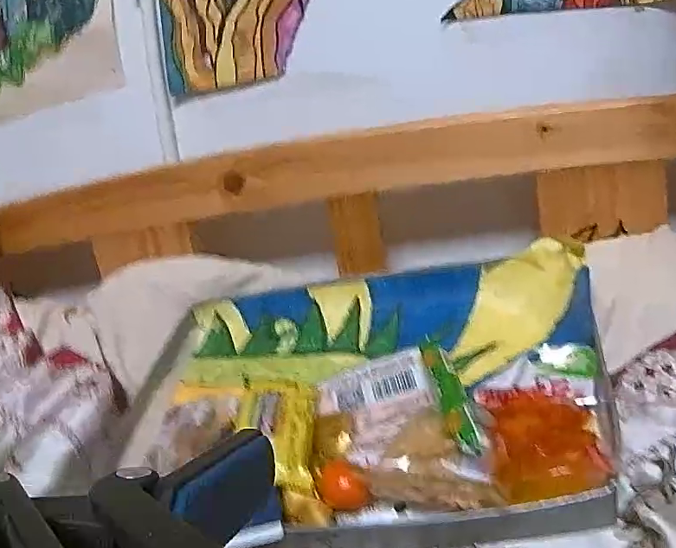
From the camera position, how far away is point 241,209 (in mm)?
610

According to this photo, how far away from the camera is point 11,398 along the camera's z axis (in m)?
0.51

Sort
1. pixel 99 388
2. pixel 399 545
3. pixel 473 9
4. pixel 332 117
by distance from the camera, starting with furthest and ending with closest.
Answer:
pixel 332 117 → pixel 473 9 → pixel 99 388 → pixel 399 545

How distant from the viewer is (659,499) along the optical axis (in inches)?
11.94

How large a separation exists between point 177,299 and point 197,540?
55.1 centimetres

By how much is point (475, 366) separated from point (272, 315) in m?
0.20

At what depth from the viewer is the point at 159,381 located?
21.40 inches

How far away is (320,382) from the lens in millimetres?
489

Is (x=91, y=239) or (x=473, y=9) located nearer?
(x=473, y=9)

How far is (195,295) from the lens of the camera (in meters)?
0.61

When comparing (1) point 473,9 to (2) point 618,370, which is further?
(1) point 473,9

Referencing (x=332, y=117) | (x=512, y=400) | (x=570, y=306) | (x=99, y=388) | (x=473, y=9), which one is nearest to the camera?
(x=512, y=400)

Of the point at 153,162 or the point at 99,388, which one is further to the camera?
the point at 153,162

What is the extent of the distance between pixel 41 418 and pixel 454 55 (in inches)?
19.39

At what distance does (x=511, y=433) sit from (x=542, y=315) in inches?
6.23

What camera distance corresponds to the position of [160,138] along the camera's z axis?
0.68m

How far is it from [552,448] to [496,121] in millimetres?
309

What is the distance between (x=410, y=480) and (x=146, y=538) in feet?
0.93

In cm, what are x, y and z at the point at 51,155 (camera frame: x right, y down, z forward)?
(-34.6, -13.7, 70.8)

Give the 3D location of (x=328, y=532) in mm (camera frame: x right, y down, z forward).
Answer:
(-10, 146, 348)

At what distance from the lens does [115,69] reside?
0.66 meters

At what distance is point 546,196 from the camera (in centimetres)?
54.7

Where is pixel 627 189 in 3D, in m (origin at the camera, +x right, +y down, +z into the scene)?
(0.253, -0.076, 0.530)
